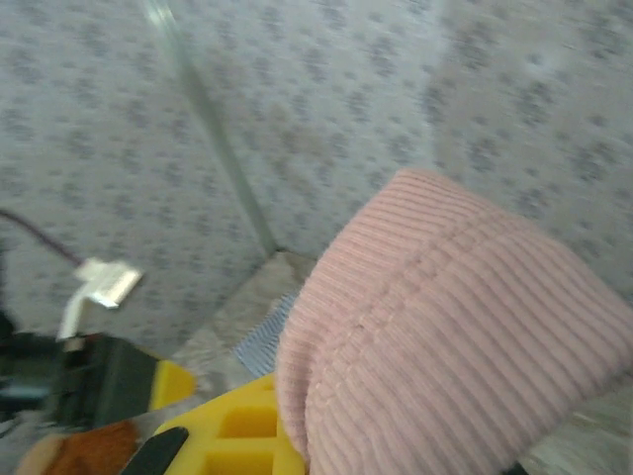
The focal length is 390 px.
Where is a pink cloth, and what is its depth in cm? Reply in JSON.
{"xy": [449, 332], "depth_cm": 5.2}
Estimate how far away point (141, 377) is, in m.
0.28
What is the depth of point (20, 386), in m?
0.27
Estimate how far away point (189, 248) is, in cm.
83.7
